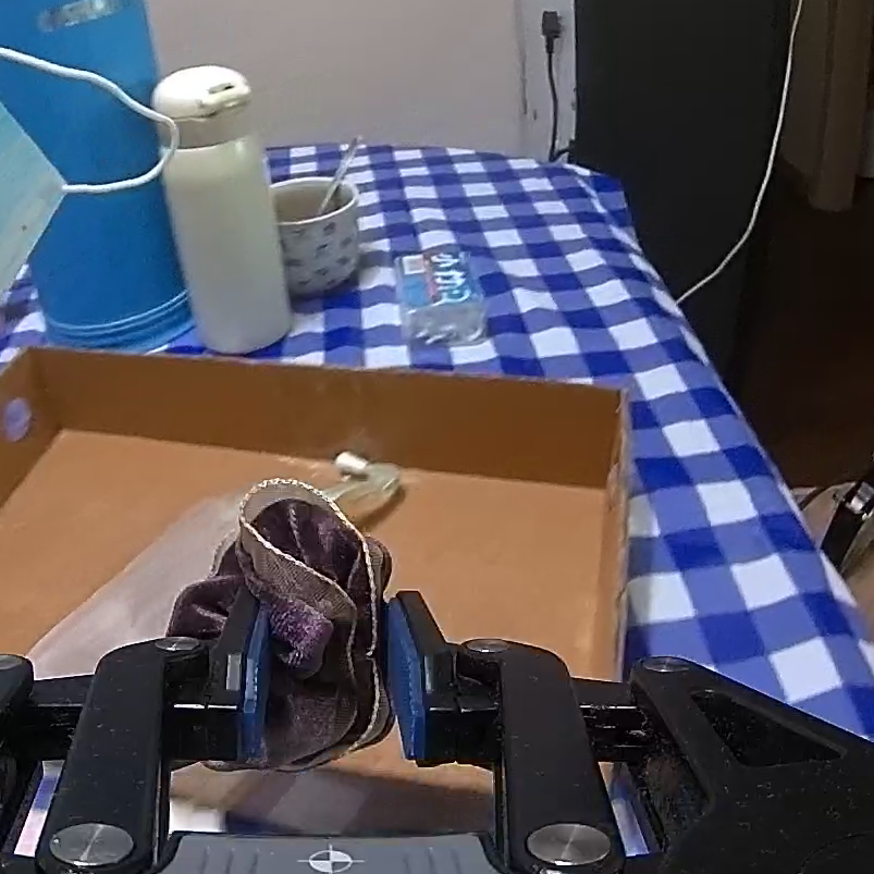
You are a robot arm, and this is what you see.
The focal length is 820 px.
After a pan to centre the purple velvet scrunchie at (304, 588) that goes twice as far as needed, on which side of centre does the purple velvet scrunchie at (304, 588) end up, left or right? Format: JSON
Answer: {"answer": "right"}
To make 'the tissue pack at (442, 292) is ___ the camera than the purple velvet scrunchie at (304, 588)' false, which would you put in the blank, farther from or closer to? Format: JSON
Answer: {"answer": "closer to"}
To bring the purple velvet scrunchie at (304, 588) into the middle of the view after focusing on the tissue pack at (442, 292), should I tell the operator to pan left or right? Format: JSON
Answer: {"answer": "left"}
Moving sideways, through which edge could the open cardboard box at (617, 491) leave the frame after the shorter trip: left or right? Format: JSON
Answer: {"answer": "right"}
